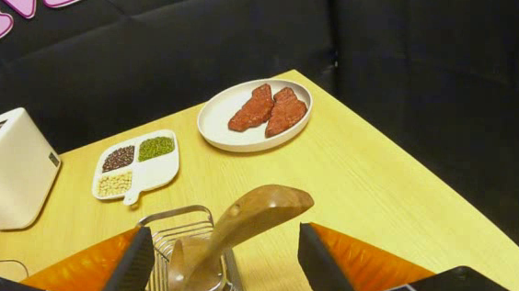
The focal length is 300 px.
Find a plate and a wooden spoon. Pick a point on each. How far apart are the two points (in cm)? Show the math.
Plate: at (242, 142), depth ≈ 46.4 cm
Wooden spoon: at (271, 204), depth ≈ 11.9 cm
Gap across the image ≈ 2.4 cm
Depth gap = 46.4 - 11.9 = 34.5 cm
Total distance = √(gap across the image² + depth gap²) = √(2.4² + 34.5²) = 34.6 cm
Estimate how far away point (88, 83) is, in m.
0.662
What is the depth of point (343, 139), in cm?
42.3
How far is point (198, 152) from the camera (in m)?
0.488
